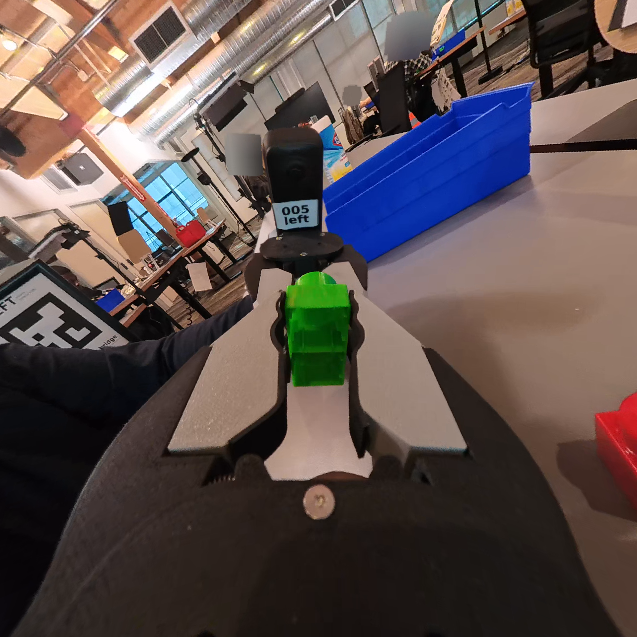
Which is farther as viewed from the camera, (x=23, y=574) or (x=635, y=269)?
(x=23, y=574)

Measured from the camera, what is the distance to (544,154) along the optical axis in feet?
1.243

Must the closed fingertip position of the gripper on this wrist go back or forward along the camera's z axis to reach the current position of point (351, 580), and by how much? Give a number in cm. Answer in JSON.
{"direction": "back", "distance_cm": 11.2}

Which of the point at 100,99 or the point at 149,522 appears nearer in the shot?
the point at 149,522

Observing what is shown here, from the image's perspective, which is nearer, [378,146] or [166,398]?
[166,398]

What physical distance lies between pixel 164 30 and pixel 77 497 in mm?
4870

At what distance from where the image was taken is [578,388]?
0.163m

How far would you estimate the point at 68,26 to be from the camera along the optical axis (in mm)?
2781

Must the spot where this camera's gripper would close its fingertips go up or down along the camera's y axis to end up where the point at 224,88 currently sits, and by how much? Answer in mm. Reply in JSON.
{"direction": "up", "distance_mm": 1146}

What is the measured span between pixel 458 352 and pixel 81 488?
44.1 cm

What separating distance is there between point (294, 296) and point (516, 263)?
0.811ft

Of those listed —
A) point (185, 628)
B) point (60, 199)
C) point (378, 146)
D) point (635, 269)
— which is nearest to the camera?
point (185, 628)

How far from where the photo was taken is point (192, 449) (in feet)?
0.205

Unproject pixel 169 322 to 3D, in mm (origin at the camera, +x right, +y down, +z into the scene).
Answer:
(-1190, 33, 2128)

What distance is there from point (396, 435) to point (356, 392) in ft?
0.051

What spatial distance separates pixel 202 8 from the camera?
315.2 centimetres

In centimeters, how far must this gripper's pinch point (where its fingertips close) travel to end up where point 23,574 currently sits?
38.1

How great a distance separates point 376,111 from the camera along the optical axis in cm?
465.0

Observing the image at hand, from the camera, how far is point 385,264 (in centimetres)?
40.3

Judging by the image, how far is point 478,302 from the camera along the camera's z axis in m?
0.254

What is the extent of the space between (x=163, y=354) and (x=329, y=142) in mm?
753

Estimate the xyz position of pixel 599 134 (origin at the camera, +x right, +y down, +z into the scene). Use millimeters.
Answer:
(358, -234, 341)

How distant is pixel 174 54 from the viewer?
3.360 meters

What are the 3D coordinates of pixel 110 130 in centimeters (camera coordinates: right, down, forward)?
(-363.6, -328.8, 468.3)

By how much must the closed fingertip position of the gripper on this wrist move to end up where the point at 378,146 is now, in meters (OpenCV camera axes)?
(0.268, -0.760, 1.049)

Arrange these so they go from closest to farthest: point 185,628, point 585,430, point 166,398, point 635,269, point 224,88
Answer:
point 185,628 < point 166,398 < point 585,430 < point 635,269 < point 224,88

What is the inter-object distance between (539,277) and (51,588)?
0.317 meters
